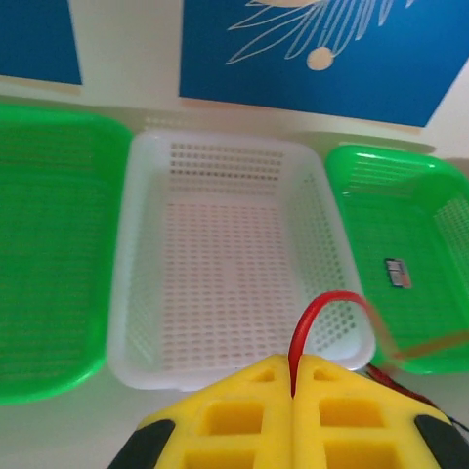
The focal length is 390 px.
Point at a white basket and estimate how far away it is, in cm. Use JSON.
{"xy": [233, 239], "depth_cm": 56.5}
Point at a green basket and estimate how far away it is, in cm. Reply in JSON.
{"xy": [50, 166], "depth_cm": 54.5}
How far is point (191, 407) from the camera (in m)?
0.068
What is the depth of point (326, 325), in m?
0.473
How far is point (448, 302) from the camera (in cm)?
60.0
